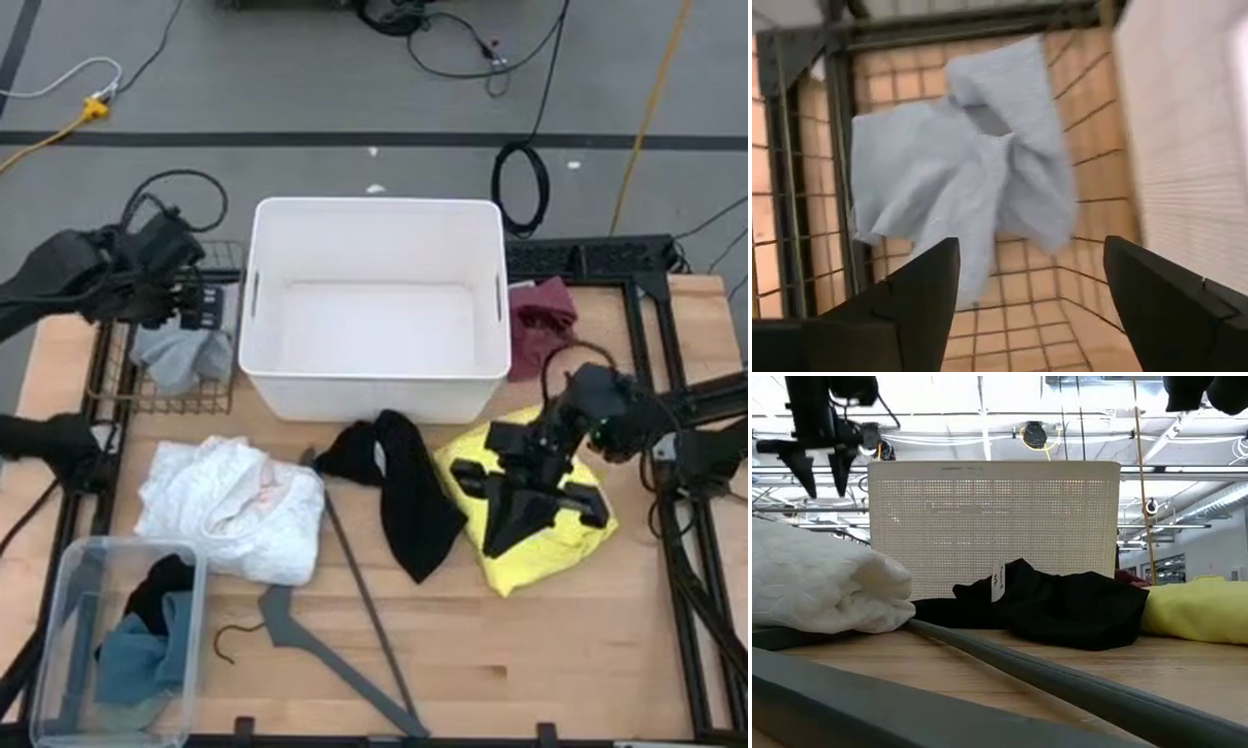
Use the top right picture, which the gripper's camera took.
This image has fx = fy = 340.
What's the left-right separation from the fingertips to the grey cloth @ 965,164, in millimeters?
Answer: left: 39 millimeters
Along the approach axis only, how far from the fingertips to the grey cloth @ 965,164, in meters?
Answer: around 0.180 meters
